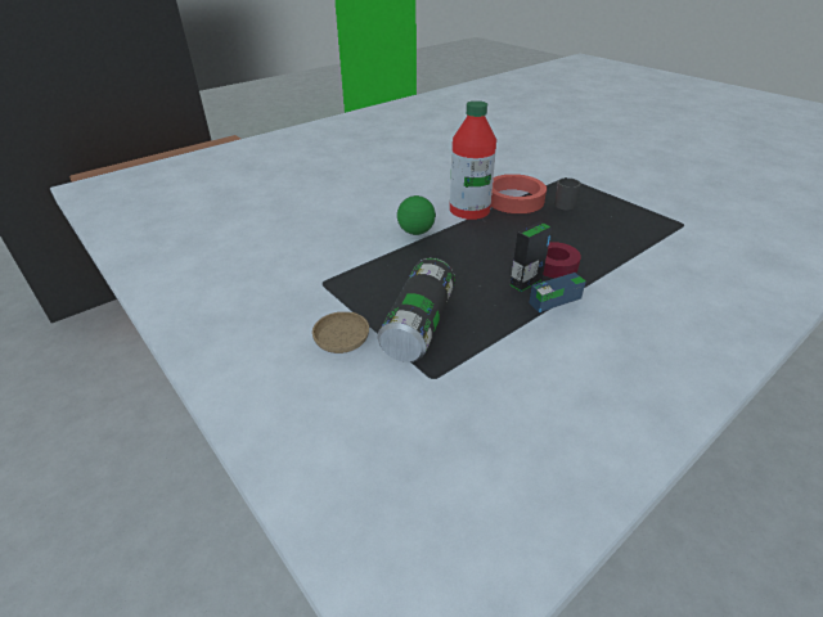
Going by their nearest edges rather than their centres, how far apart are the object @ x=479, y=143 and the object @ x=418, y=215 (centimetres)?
5 centimeters
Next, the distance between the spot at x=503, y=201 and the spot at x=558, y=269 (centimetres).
19 centimeters
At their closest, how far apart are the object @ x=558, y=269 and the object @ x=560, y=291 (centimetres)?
3 centimeters
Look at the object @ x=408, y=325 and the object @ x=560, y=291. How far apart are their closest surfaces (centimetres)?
9 centimeters
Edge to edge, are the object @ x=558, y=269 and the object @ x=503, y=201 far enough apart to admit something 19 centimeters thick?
nope
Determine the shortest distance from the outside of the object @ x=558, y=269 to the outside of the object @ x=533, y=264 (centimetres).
1 centimeter
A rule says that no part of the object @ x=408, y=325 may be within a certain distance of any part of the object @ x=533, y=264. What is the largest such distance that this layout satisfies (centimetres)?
8 centimeters
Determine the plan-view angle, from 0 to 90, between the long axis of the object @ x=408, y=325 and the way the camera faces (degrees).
18 degrees
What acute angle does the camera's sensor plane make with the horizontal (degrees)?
52 degrees
